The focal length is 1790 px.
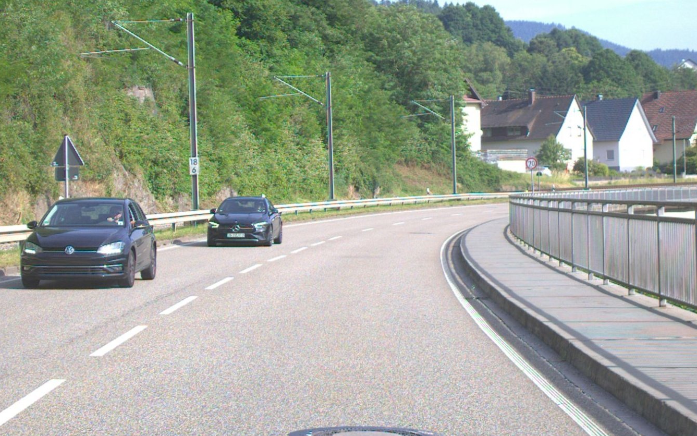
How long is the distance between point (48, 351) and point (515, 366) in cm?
444

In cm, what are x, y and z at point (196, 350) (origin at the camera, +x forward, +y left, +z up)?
(1735, 148, -128)

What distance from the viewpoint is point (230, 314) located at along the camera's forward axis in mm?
22443

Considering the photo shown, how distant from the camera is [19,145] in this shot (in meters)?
62.8

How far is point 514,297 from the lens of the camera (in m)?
24.6

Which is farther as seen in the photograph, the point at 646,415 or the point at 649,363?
the point at 649,363

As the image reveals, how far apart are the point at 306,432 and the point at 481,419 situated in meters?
1.49

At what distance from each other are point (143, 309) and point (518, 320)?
16.2 feet

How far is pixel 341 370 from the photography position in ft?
50.7

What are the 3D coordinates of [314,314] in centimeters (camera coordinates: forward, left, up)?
(2256, 43, -120)

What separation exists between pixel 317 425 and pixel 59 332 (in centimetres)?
803

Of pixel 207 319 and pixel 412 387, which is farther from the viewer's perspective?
pixel 207 319

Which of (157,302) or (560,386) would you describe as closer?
(560,386)

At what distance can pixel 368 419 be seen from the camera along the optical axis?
1222cm

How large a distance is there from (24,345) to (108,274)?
1127cm

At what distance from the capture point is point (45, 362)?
1585cm

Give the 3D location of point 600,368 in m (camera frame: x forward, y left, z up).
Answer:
(14.88, -2.09, -1.24)

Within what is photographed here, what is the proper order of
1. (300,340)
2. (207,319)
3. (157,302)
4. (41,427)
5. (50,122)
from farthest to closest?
(50,122)
(157,302)
(207,319)
(300,340)
(41,427)

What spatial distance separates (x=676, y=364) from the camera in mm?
14379

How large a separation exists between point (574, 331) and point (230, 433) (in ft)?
23.1

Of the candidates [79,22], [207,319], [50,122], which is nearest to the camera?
[207,319]

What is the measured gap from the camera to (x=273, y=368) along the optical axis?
51.5 ft

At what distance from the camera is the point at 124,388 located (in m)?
13.9
